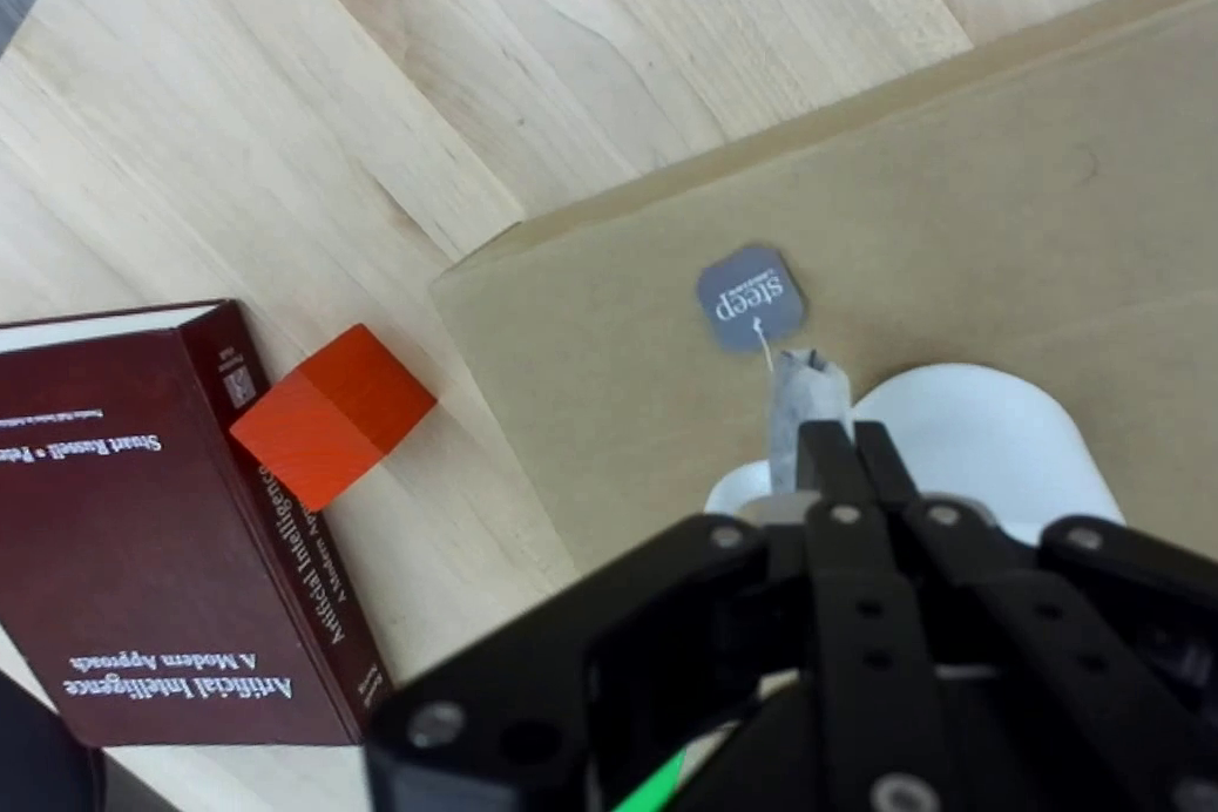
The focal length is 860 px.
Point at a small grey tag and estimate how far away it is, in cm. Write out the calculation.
Location: (746, 288)
Edges: (708, 319), (791, 278)
Apparent size = sqrt((791 - 708)^2 + (319 - 278)^2) = 93 px
Real size: about 2.8 cm
Depth = focal length * real size / apparent size = 860 * 2.8 / 93 = 25.9 cm
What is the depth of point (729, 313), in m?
0.262
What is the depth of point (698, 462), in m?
0.288
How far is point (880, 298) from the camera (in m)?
0.253
